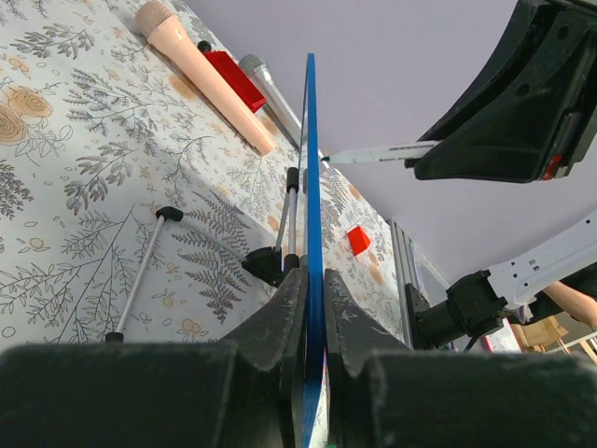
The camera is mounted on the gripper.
What's the distance from my viewpoint to the spot at (363, 182) in cm? Just the number. 86.8
Does the spot at (548, 63) appear closer to the camera than the spot at (35, 32) in this picture? Yep.
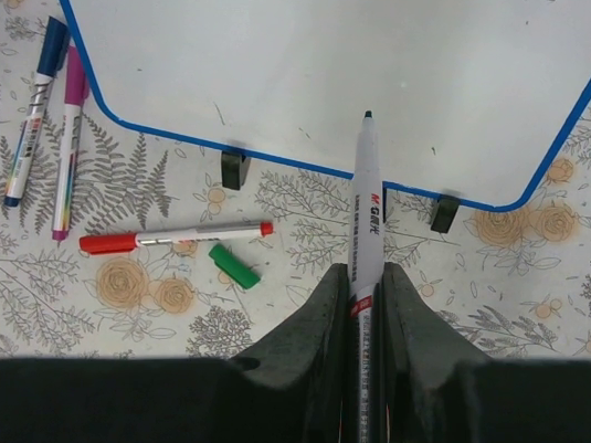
What's the distance from my viewpoint to the spot at (246, 242) in cm? Just the number. 36.8
Does the spot at (422, 65) appear closer to the camera than the spot at (51, 125) in this picture? Yep.
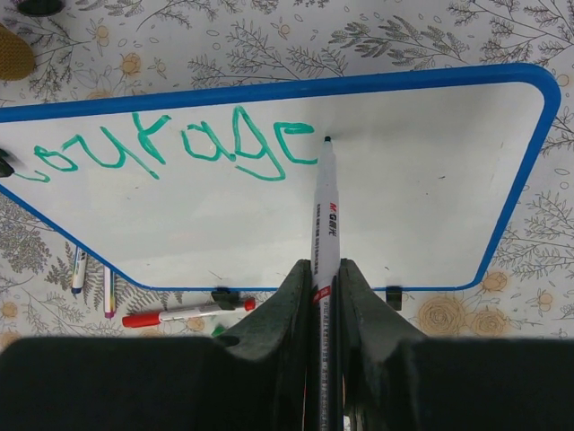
What's the distance from my viewpoint to the spot at (18, 273) in cm? Just the number. 44.4
Does the spot at (309, 206) appear closer to the camera than the spot at (8, 208) in this picture? Yep.
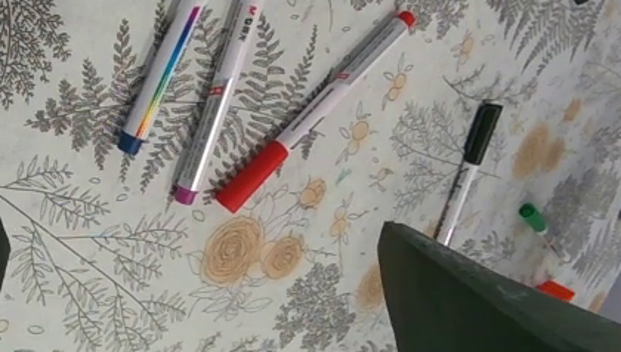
What's the distance from my viewpoint to the spot at (53, 318) in cm? Just the number. 26.5
Does the spot at (247, 138) appear closer to the camera than the spot at (3, 138) in this picture? Nope.
